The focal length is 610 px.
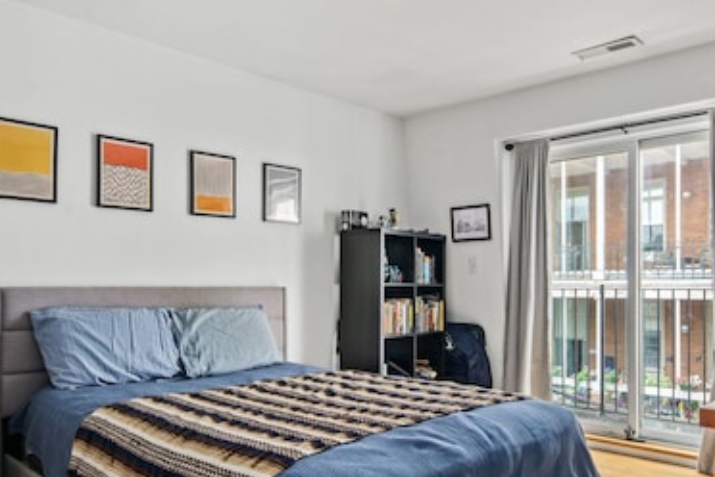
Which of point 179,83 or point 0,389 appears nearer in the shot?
point 0,389

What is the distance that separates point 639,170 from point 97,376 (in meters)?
3.66

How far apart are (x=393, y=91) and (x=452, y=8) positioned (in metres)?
1.44

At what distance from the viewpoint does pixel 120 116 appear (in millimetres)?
3577

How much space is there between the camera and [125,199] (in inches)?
140

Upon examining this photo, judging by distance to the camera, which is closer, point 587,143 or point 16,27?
point 16,27

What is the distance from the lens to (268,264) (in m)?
4.26

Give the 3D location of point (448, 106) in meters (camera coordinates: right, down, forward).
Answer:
(0.75, -1.07, 5.11)

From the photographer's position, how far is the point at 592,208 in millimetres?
4499

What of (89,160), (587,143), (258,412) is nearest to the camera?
(258,412)

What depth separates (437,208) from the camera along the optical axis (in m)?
5.16

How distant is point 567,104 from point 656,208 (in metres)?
0.95

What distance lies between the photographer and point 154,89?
3754 millimetres

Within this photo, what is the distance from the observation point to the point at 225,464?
1.75 metres

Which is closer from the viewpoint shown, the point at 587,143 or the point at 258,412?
the point at 258,412

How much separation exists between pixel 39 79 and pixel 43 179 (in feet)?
1.71

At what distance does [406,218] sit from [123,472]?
3.67m

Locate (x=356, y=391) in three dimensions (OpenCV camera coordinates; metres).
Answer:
(0.00, 0.69, 2.73)

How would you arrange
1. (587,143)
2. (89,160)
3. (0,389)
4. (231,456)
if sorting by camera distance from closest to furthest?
1. (231,456)
2. (0,389)
3. (89,160)
4. (587,143)

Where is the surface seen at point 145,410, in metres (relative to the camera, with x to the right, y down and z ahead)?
(-0.81, 0.66, 2.32)

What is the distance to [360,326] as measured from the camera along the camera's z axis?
448 centimetres

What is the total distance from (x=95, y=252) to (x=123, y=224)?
24 centimetres

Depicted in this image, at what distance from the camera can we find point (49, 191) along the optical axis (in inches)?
128
